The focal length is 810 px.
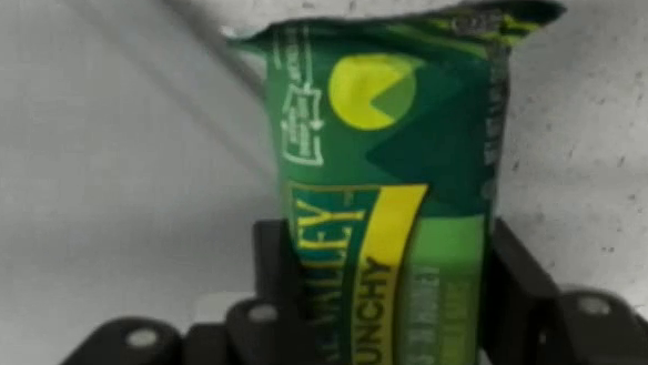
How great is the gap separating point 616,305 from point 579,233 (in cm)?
12.7

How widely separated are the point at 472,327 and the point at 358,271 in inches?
1.01

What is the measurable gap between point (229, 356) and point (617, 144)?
0.158 metres

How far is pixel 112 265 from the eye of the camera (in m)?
0.234

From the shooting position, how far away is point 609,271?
0.854ft

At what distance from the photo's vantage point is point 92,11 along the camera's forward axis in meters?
0.200

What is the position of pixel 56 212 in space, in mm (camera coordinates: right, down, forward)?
(-76, 9, 224)

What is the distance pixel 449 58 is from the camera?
0.451 ft

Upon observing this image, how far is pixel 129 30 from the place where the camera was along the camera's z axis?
7.52 inches

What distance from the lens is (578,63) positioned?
0.229 meters

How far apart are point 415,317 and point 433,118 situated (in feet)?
0.134

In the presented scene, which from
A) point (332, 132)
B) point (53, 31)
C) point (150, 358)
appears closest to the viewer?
point (150, 358)

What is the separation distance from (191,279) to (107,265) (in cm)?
2.5

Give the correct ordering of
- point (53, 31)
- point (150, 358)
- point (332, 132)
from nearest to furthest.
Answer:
point (150, 358), point (332, 132), point (53, 31)

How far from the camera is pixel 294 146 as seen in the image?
0.144 m

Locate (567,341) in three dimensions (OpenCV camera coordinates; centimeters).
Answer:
(3.4, 2.2, 11.9)

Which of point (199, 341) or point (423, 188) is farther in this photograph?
point (423, 188)

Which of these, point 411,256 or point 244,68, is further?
point 244,68

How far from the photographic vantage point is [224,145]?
22.2cm

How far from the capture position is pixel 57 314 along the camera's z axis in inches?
9.38

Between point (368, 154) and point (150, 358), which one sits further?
point (368, 154)

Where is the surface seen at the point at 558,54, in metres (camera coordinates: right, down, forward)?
(0.062, -0.034, 0.227)

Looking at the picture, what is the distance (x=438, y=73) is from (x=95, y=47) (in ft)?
0.344
